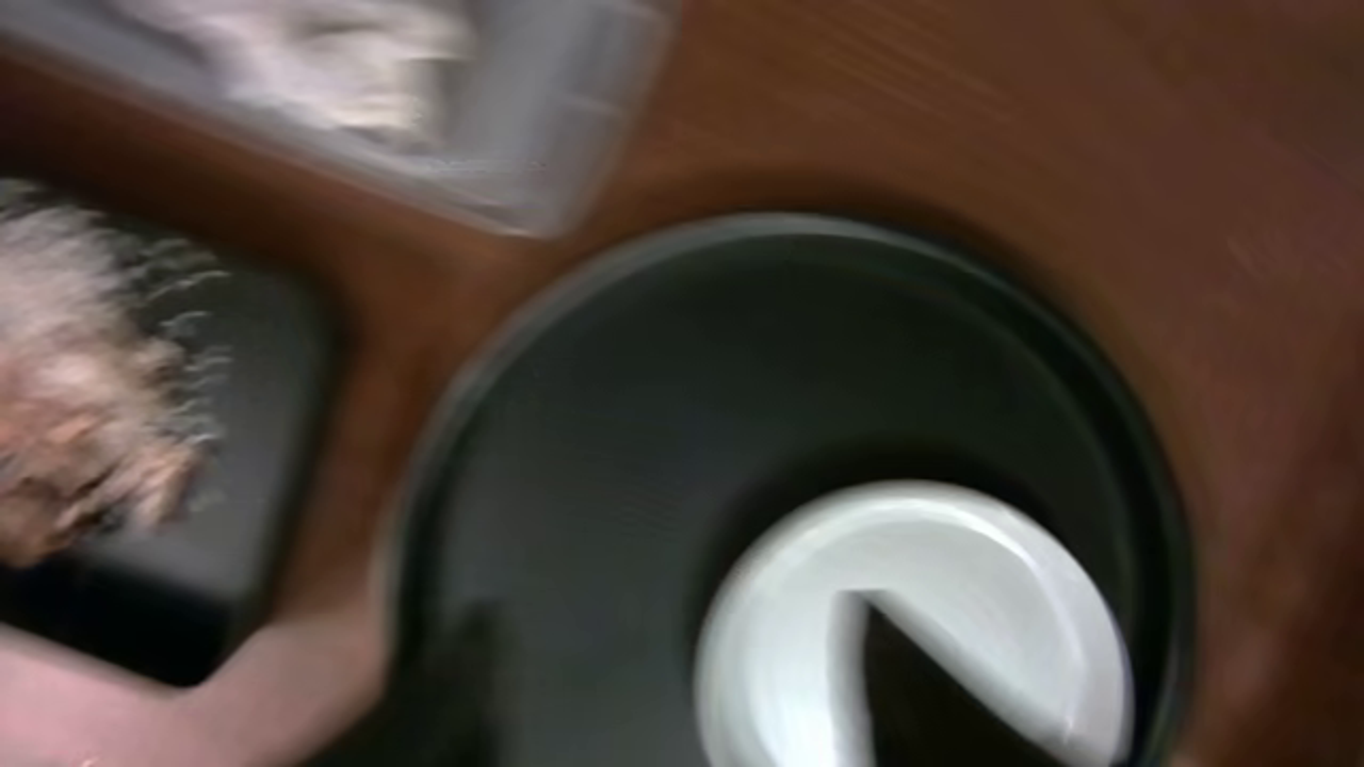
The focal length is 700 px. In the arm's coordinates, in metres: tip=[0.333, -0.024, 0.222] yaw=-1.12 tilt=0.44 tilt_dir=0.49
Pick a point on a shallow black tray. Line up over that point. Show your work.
Shallow black tray: pixel (783, 358)
Going straight down, the gripper lands at: (690, 449)
Gap right in the image ≈ 0.043 m
Gap up in the image ≈ 0.043 m
Image right, in the arm's axes = (cos(yaw), sin(yaw)) = (cos(-1.12), sin(-1.12)) = (0.436, -0.900)
Image up, in the arm's axes = (-sin(yaw), cos(yaw)) = (0.900, 0.436)
Move = gap right * image right + gap up * image up = 0.043 * (0.436, -0.900) + 0.043 * (0.900, 0.436) = (0.057, -0.020) m
New position = tip + move = (0.333, -0.024) + (0.057, -0.020) = (0.390, -0.044) m
Distance to move = sqrt(0.057^2 + (-0.020)^2) = 0.060 m
Lined up already (within 0.02 m)? 0.060 >= 0.02, so no
